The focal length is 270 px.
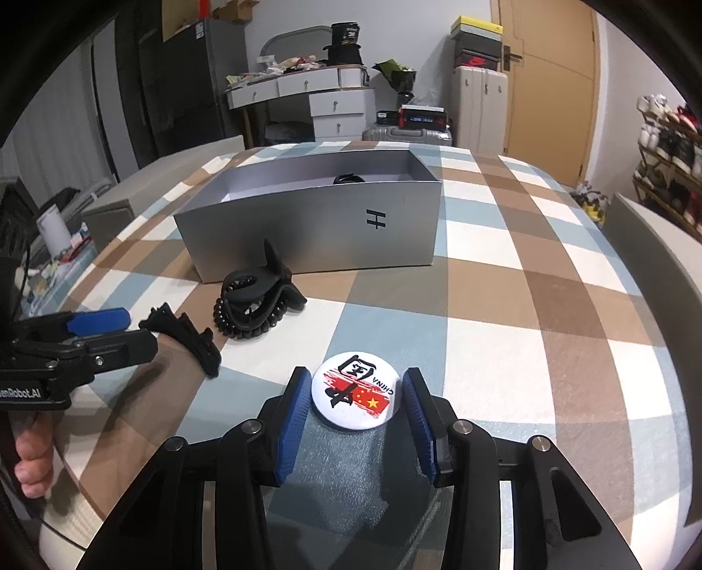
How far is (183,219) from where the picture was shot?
0.505ft

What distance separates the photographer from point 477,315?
156 mm

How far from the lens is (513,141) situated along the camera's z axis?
4.973 ft

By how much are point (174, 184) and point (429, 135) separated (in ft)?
3.841

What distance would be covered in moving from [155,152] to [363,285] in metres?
2.769

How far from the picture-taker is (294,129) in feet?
5.319

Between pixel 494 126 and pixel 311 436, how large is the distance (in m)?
1.661

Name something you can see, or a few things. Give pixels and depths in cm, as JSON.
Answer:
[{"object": "round white badge", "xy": [356, 390], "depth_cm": 11.9}, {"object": "white dresser", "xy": [316, 101], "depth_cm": 127.4}]

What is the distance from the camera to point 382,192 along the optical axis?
0.495 ft

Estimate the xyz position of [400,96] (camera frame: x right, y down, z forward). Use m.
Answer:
(0.282, -1.390, 1.395)

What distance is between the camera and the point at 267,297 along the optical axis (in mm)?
142

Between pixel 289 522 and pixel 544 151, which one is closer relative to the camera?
pixel 289 522

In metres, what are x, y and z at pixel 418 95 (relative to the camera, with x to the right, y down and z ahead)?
(0.423, -1.480, 1.456)

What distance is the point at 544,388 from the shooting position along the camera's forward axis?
0.116 metres

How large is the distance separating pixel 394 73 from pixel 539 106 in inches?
43.14

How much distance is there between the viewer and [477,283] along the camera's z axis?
6.92 inches

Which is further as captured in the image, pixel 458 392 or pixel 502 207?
pixel 502 207

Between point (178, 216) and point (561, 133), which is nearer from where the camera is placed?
point (178, 216)
